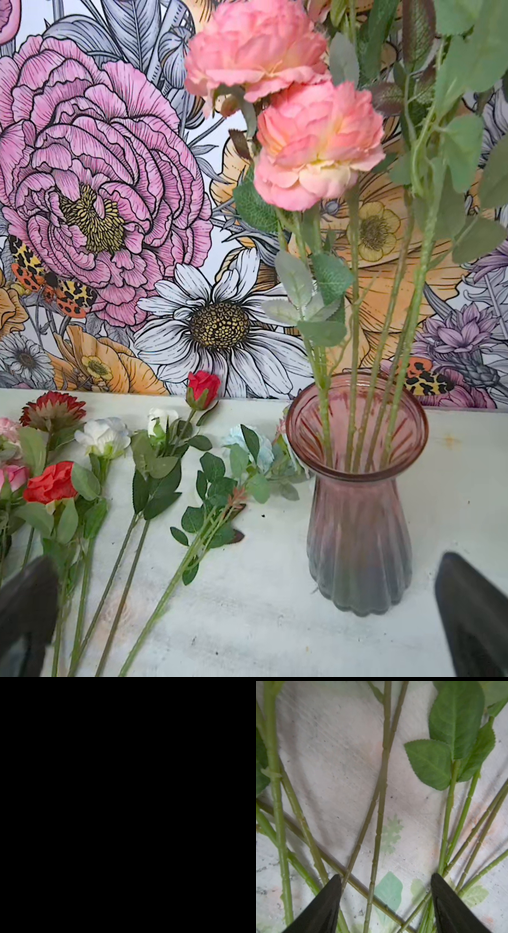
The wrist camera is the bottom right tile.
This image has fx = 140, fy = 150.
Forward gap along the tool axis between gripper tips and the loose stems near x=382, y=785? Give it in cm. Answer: Around 5.0 cm forward.
